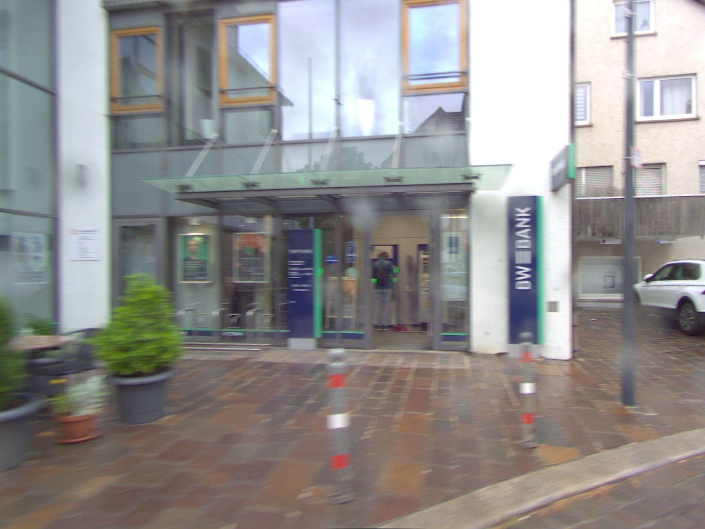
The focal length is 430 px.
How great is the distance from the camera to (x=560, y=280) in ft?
21.7

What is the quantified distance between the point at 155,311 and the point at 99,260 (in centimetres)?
511

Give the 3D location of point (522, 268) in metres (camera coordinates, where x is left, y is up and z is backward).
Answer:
(-2.64, -0.06, -6.58)

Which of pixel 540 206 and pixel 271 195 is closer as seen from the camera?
pixel 540 206

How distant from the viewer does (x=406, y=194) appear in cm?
720

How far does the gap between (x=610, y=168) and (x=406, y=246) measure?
8589 millimetres

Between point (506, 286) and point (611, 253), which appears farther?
point (611, 253)

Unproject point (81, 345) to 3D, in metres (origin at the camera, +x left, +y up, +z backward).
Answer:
(5.06, -1.46, -8.41)

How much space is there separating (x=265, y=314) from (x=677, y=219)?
38.3ft

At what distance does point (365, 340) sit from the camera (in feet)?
24.0

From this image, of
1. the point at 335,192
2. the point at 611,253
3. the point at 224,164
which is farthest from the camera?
the point at 611,253

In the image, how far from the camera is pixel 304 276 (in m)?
7.30

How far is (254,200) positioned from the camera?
7.73 meters

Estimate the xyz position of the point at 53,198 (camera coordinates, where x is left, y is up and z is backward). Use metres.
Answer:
(5.63, 1.19, -8.55)

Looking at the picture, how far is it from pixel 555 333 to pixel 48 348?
29.8ft

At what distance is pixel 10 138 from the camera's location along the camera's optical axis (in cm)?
883

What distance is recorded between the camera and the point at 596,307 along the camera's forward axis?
44.8 feet

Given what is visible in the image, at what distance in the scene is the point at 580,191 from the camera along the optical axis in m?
12.7

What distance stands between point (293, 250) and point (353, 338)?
177 centimetres

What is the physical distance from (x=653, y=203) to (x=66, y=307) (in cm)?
1486

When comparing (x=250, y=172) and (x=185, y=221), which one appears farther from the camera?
(x=185, y=221)

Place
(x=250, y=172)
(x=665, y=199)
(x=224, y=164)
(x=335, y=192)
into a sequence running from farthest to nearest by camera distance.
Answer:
(x=665, y=199), (x=224, y=164), (x=335, y=192), (x=250, y=172)

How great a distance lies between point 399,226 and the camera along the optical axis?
10.6 meters
